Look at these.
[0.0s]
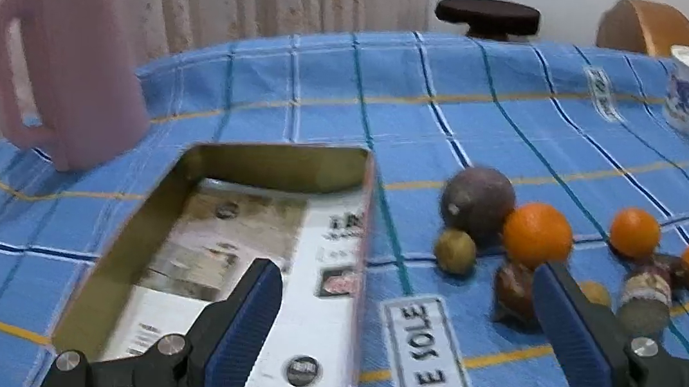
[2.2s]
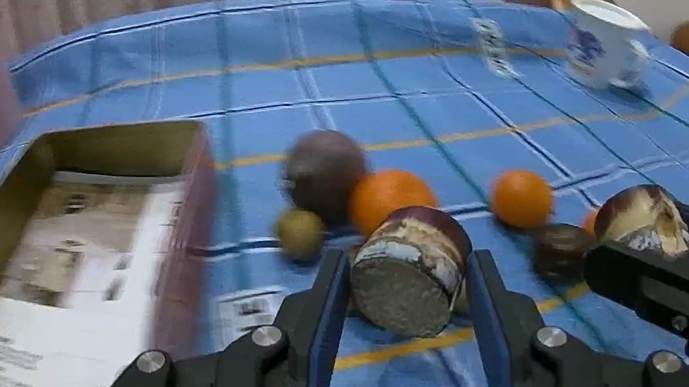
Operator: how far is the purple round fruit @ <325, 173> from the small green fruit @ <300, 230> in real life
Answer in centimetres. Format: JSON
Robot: {"answer_cm": 3.2}
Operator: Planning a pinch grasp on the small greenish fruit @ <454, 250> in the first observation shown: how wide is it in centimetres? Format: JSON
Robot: {"answer_cm": 2.7}
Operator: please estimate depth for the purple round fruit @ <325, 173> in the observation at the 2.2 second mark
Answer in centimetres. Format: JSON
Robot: {"answer_cm": 20.3}
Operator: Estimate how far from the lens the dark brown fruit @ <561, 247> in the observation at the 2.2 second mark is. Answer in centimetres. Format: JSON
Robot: {"answer_cm": 19.3}
